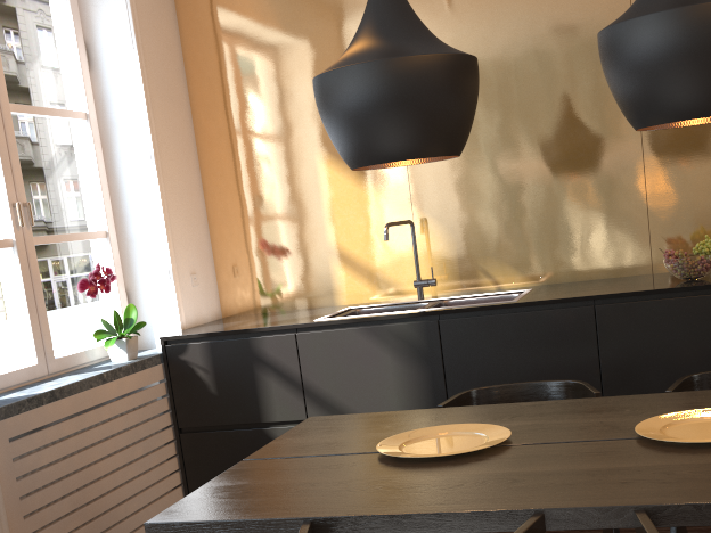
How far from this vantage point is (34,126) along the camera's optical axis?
49778 mm

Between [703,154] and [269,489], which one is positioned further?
[703,154]

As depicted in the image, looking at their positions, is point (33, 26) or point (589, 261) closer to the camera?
point (589, 261)

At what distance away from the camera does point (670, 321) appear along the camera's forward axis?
3832 mm

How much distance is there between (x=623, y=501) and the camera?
75.9 inches

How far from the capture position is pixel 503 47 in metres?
4.65

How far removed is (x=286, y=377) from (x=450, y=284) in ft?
3.18

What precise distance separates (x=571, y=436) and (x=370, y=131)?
910 millimetres

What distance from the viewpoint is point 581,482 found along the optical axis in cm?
210

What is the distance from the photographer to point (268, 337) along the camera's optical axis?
4344 millimetres

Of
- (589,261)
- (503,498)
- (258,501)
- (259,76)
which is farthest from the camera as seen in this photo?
(259,76)

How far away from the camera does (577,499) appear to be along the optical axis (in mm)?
1981

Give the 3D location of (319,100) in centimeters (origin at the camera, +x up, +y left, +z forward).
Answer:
(40, 9, 250)

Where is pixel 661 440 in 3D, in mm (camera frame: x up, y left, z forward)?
(-403, -713, 2301)

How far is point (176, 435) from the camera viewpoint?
4521 mm

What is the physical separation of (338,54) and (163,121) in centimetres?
88

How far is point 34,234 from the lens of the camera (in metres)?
48.9

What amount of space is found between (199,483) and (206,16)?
7.38ft

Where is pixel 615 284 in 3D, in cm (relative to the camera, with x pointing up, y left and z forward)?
(-7, -110, 426)

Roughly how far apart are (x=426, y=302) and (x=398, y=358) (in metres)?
0.52

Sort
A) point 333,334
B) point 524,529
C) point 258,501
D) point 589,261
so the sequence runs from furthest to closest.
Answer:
point 589,261 > point 333,334 > point 258,501 > point 524,529

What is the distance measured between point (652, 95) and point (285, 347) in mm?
2400

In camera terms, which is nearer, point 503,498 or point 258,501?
point 503,498
